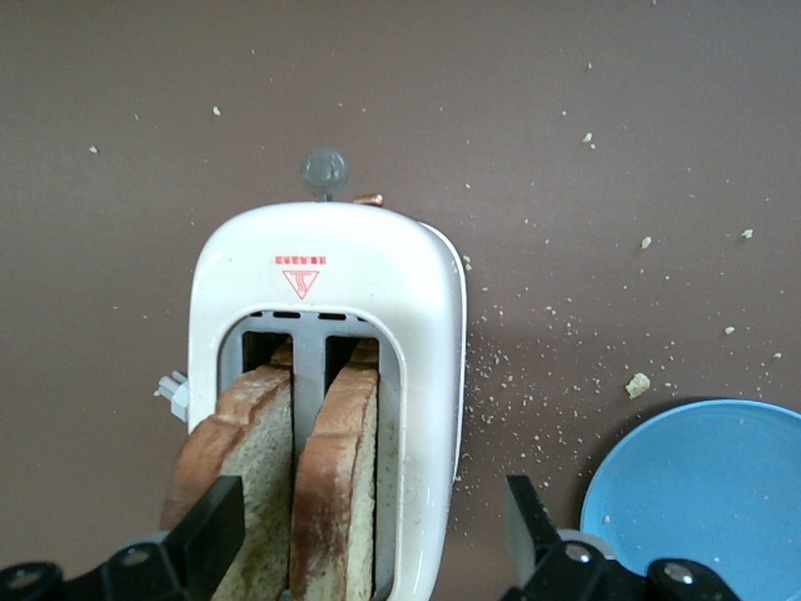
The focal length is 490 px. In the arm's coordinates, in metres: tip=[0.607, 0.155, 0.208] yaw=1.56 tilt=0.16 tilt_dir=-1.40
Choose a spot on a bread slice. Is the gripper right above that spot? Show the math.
Bread slice: at (334, 478)
Where the gripper would land: (400, 429)
Gap right in the picture ≈ -0.011 m
Gap up in the picture ≈ 0.007 m, ignoring height (the point only appears below the landing spot because of the viewpoint)
Picture right, in the arm's axes = (cos(yaw), sin(yaw)) = (cos(1.56), sin(1.56)) = (0.011, 1.000)
Picture up, in the arm's axes = (-sin(yaw), cos(yaw)) = (-1.000, 0.011)
Move = gap right * picture right + gap up * picture up = -0.011 * (0.011, 1.000) + 0.007 * (-1.000, 0.011) = (-0.007, -0.011) m
Target = tip + move = (0.607, 0.155) + (-0.007, -0.011) = (0.600, 0.144) m
Length of the move = sqrt((-0.007)^2 + (-0.011)^2) = 0.013 m
Lined up (within 0.02 m)? 0.013 < 0.02, so yes
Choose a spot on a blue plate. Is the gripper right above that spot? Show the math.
Blue plate: at (698, 487)
Where the gripper would land: (400, 429)
Gap right in the picture ≈ 0.194 m
Gap up in the picture ≈ -0.097 m
Picture right, in the arm's axes = (cos(yaw), sin(yaw)) = (cos(1.56), sin(1.56)) = (0.011, 1.000)
Picture up, in the arm's axes = (-sin(yaw), cos(yaw)) = (-1.000, 0.011)
Move = gap right * picture right + gap up * picture up = 0.194 * (0.011, 1.000) + (-0.097) * (-1.000, 0.011) = (0.099, 0.193) m
Target = tip + move = (0.607, 0.155) + (0.099, 0.193) = (0.706, 0.348) m
Length of the move = sqrt(0.099^2 + 0.193^2) = 0.217 m
Lined up (within 0.02 m)? 0.217 >= 0.02, so no
